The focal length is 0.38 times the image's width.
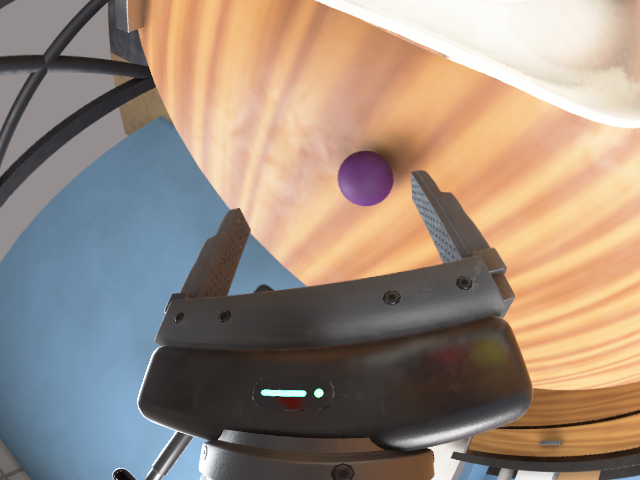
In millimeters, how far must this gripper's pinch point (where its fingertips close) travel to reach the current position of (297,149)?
88

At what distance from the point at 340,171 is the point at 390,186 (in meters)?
0.037

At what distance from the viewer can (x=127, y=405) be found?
2.418 ft

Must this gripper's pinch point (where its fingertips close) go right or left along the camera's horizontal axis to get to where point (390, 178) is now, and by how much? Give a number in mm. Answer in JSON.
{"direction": "right", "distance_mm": 46}

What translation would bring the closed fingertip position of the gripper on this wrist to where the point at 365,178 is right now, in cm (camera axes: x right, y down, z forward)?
(2.7, -1.6, 0.4)

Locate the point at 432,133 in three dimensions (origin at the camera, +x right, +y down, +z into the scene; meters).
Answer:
(0.076, -0.072, 0.143)

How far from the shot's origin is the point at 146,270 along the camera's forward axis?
1079 millimetres

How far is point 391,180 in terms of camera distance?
164 mm

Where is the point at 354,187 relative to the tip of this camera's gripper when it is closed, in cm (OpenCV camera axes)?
(2.0, -1.1, 0.9)

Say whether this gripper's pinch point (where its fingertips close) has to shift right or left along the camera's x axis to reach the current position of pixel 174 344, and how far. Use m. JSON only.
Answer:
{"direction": "left", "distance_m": 0.051}

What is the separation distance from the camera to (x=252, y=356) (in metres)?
0.057

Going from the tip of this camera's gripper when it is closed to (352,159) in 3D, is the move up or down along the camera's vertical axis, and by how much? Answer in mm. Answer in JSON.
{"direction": "up", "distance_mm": 31}

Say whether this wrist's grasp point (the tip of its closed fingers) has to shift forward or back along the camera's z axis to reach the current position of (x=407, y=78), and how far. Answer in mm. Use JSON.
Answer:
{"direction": "back", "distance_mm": 28}

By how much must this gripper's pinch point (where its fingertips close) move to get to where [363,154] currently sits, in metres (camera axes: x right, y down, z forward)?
(0.027, -0.035, 0.008)

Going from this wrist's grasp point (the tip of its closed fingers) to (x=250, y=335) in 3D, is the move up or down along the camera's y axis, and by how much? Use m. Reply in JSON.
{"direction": "down", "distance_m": 0.051}

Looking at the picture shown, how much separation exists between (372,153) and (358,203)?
0.037 m

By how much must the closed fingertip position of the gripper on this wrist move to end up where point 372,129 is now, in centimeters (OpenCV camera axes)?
(3.6, -5.7, 1.2)

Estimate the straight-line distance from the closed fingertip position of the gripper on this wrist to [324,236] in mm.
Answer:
136

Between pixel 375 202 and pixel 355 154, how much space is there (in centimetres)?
3.7

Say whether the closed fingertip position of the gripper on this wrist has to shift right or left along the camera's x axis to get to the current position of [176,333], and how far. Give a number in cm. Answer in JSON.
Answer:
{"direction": "left", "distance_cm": 5.1}
